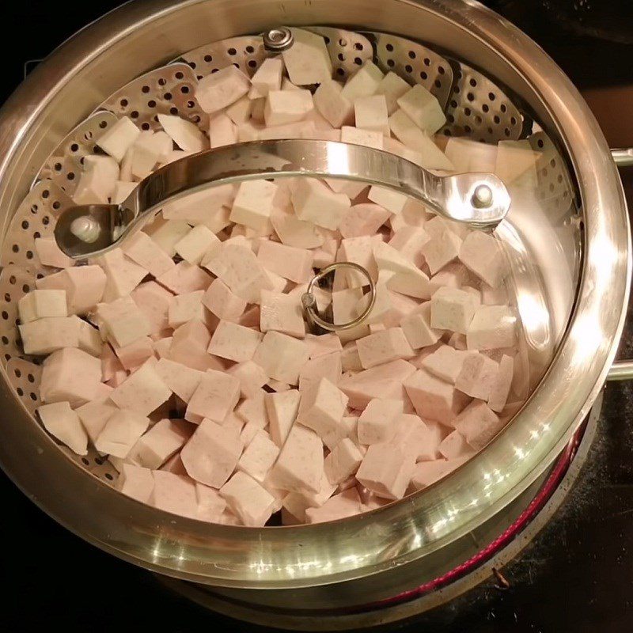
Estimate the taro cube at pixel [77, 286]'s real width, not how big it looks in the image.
2.2 centimetres.
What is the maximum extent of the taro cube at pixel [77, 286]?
3.2 centimetres.
